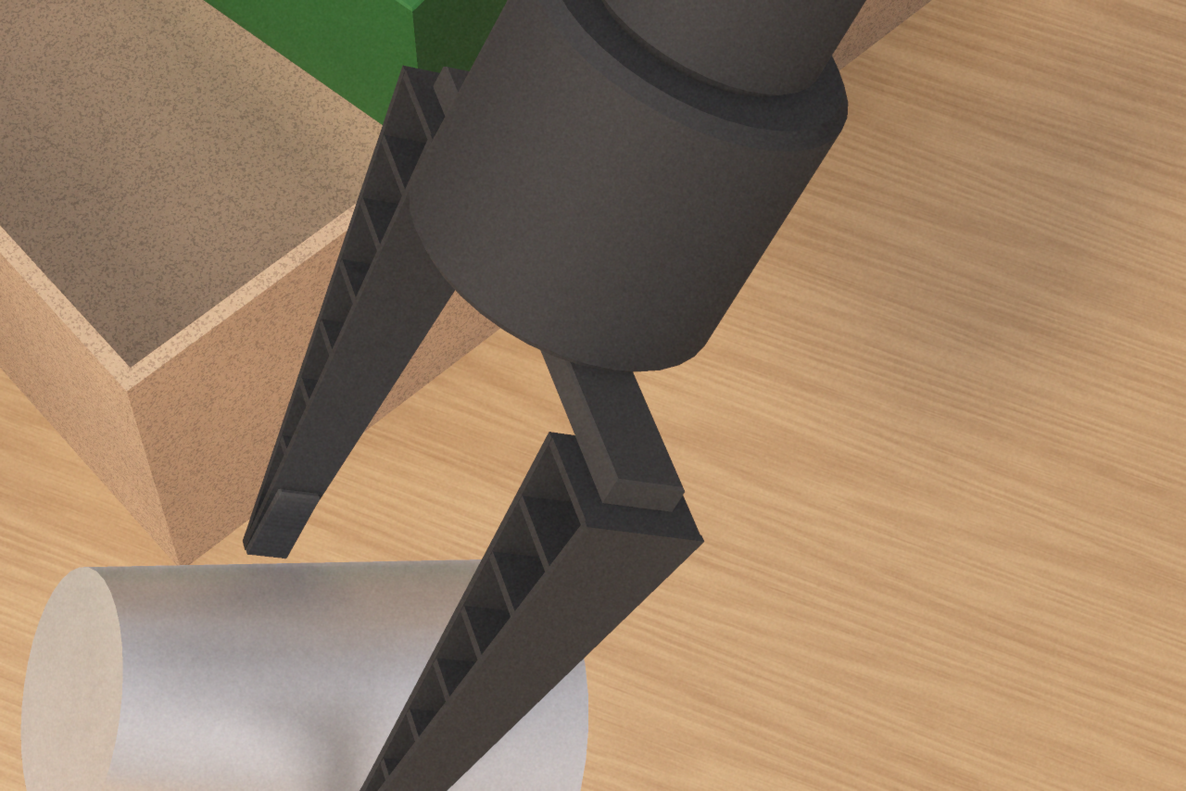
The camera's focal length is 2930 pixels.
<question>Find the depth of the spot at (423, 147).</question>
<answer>Roughly 58.1 cm.</answer>
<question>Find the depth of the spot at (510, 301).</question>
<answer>Roughly 50.4 cm.</answer>
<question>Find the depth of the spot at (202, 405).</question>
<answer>Roughly 83.9 cm.</answer>
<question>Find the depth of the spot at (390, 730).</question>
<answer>Roughly 57.9 cm.</answer>
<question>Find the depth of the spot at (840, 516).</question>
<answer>Roughly 91.7 cm.</answer>
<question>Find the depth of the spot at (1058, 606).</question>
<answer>Roughly 90.2 cm.</answer>
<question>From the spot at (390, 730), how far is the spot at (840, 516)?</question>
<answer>I get 35.9 cm.</answer>
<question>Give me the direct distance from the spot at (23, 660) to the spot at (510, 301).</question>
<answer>43.2 cm or so.</answer>
